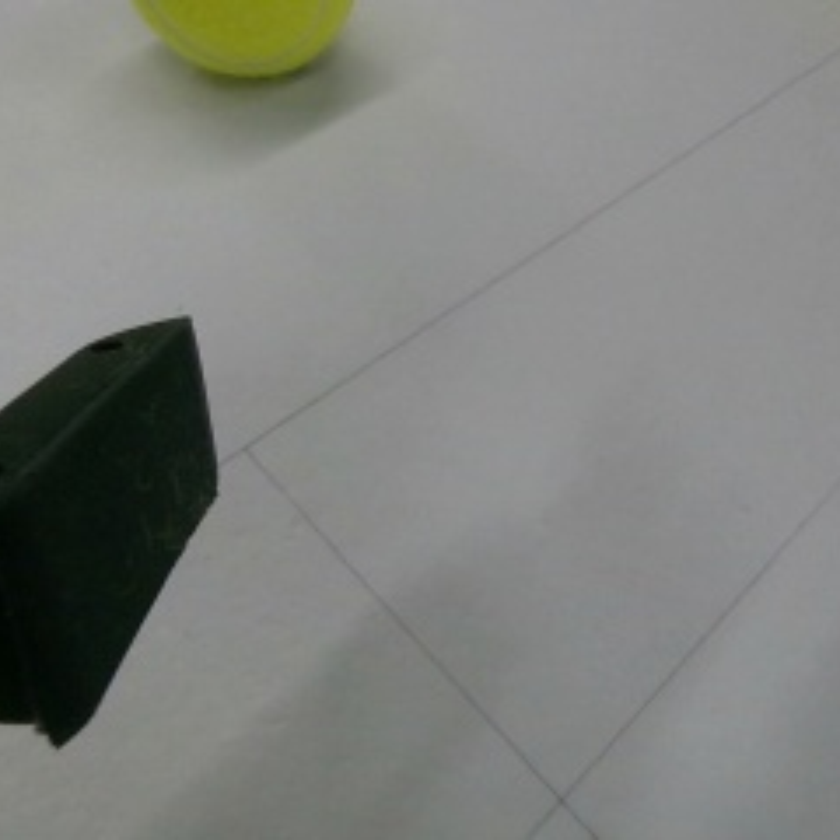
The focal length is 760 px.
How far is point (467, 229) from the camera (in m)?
0.199
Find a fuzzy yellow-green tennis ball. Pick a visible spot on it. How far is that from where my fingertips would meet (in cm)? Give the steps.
Where the fingertips would meet: at (534, 387), depth: about 10.8 cm
Fuzzy yellow-green tennis ball: at (239, 36), depth: about 19.8 cm
Ahead = object depth - fingertip depth = 19.8 - 10.8 = 9.0 cm
Right of the fingertips: about -7.3 cm
Down from the fingertips: about -9.6 cm
Total distance = sqrt(ahead^2 + right^2 + down^2) = sqrt(9.0^2 + (-7.3)^2 + (-9.6)^2) = 15.0 cm
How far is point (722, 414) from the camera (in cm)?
17.3
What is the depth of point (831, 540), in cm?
15.8
